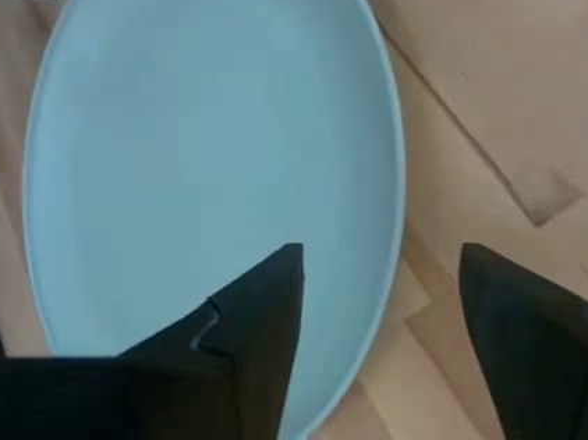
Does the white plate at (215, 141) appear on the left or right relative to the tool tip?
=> left
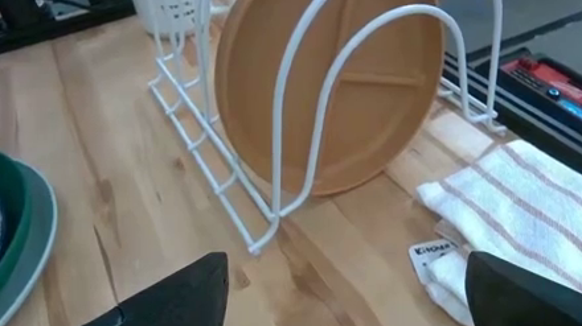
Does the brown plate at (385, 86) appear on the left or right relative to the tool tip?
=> right
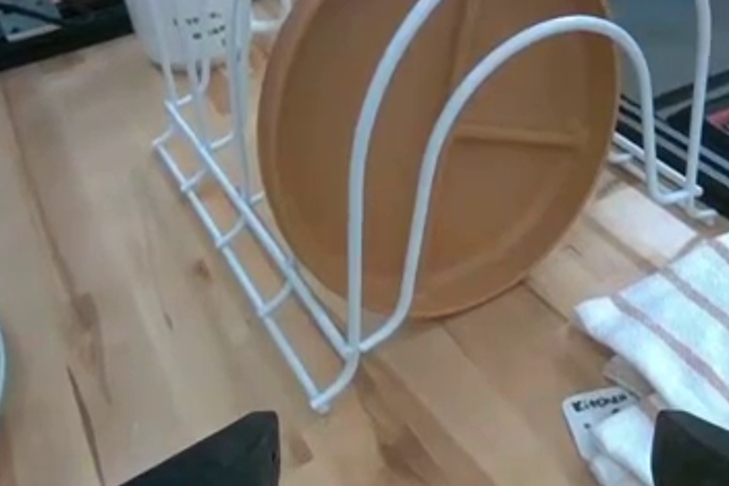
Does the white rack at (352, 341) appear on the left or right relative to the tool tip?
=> left
